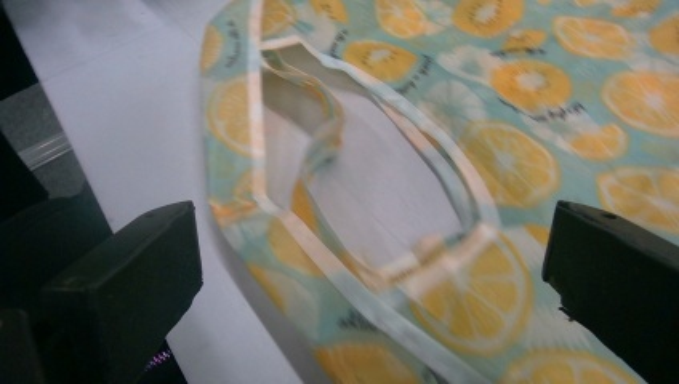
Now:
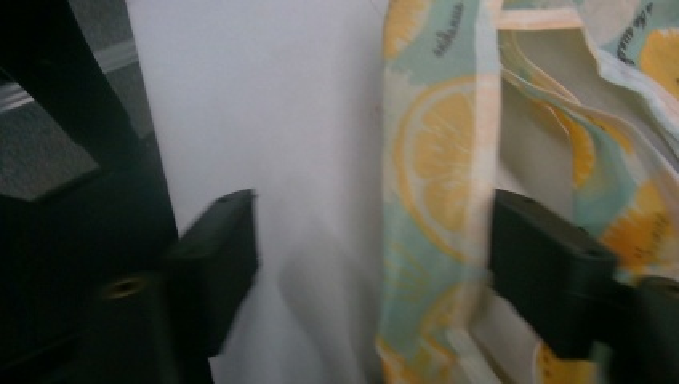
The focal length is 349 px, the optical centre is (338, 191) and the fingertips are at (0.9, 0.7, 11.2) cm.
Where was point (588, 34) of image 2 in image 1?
[310, 46]
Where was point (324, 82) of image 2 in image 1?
[183, 103]
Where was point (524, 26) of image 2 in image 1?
[274, 47]
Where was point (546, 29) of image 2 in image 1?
[285, 46]
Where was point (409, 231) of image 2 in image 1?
[219, 146]
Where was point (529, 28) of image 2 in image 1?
[277, 47]
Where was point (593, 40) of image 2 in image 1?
[315, 49]
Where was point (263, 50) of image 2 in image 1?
[142, 94]
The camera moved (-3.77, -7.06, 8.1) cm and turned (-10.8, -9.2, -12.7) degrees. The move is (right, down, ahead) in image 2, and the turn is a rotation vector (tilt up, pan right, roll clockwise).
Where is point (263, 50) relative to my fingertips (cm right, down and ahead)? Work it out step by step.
Match in image 1: (142, 94)
Lens distortion: small
Without the rotation = (142, 94) rotated by (10.8, 9.2, 12.7) degrees = (230, -8)
Disparity in y = -8 - 50 = -58 px
Pixels from centre = -8 - 191 = -199 px
Depth = (focal length * move down - pixels from centre * move ahead) / disparity = (349 * (-7.06) - (-199) * 8.1) / (-58) = (-2463.94 - (-1611.9)) / (-58) = -852.04 / (-58) = 14.7 cm
Right of the camera = (x - centre x) * depth / focal length = (263 - 338) * 14.7 / 349 = -3.2 cm
Down from the camera = (y - centre y) * depth / focal length = (50 - 191) * 14.7 / 349 = -5.9 cm
Offset = (right, down, depth) - fingertips = (-3.2, -5.9, 14.7) - (0.9, 0.7, 11.2) = (-4.1, -6.6, 3.5) cm
Would closing now pinch that exact spot? no
